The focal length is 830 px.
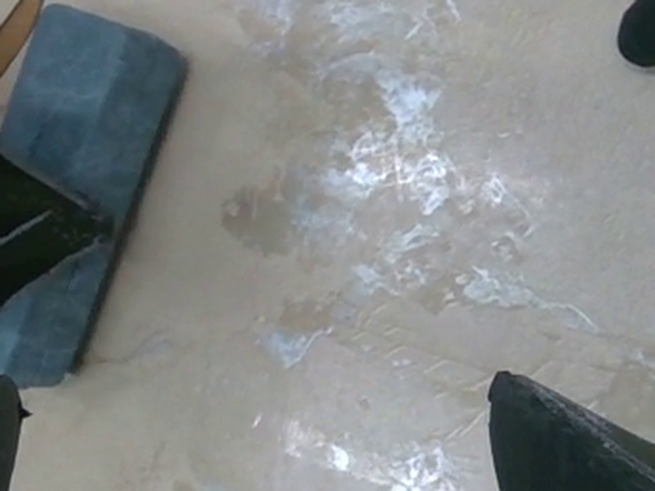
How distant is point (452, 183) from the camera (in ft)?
0.960

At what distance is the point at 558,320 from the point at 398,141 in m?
0.086

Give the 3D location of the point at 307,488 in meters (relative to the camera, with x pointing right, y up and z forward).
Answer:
(-0.008, -0.091, 0.307)

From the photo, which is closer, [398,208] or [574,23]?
[574,23]

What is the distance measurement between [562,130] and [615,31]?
0.034 metres

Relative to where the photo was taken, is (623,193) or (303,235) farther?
(303,235)

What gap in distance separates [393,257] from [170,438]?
4.94 inches

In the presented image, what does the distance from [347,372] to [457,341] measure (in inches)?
1.74

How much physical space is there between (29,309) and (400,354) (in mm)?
156

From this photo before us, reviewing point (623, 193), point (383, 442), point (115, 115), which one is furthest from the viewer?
point (115, 115)

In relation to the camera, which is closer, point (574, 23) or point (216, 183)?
point (574, 23)

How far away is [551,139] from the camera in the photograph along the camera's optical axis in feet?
0.911

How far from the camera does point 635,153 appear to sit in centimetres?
26.4

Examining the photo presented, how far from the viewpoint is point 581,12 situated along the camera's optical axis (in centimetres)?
27.8

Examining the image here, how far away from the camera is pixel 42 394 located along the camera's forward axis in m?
0.384

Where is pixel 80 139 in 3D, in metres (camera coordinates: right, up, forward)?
(-0.103, 0.044, 0.340)

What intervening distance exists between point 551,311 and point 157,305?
16.8 centimetres

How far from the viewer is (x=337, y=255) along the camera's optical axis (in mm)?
312

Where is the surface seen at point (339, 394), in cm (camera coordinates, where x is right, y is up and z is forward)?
(0.4, -5.5, 30.5)

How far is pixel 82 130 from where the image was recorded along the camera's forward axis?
1.117 ft

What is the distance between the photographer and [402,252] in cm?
29.9

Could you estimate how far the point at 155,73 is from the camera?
0.345 metres

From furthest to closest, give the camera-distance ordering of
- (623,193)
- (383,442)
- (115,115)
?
(115,115), (383,442), (623,193)
